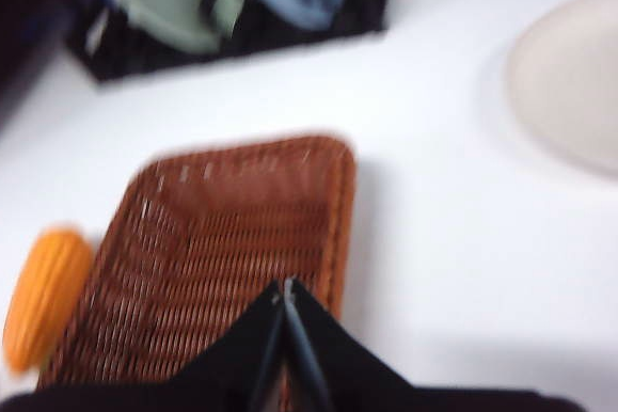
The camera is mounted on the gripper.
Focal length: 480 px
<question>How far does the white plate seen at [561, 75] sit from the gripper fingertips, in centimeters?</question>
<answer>35.1</answer>
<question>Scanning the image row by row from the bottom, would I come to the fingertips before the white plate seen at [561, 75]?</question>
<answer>yes</answer>
